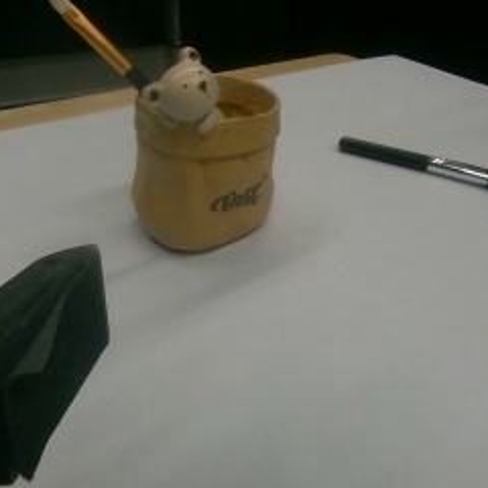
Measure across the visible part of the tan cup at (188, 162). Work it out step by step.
Physical size ≈ 7.3 cm
Opposite edges: (137, 161), (272, 165)
Apparent size = sqrt((272 - 137)^2 + (165 - 161)^2) = 135 px
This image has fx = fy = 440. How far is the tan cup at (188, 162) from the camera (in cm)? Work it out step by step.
Depth = focal length * physical size / apparent size = 440 * 7.3 / 135 = 23.8 cm
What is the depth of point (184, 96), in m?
0.191
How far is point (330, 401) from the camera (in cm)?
18.2
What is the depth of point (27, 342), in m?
0.064
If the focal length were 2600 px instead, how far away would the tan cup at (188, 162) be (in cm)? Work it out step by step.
Depth = focal length * physical size / apparent size = 2600 * 7.3 / 135 = 140.6 cm
